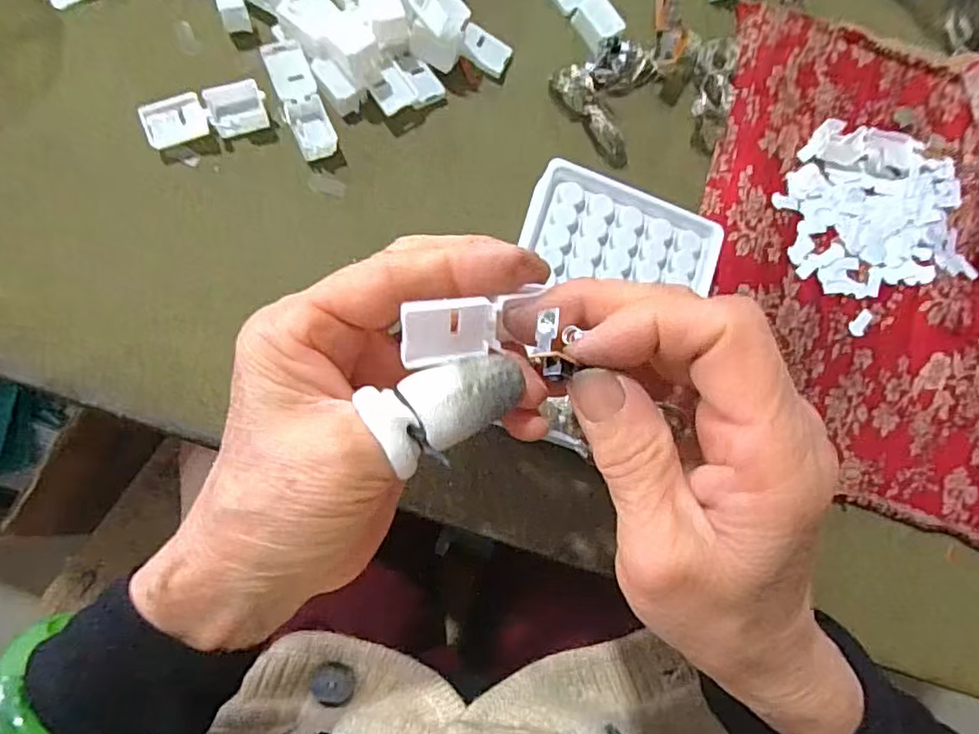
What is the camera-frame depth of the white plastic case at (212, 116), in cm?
29.1
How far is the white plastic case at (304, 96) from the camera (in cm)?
29.9
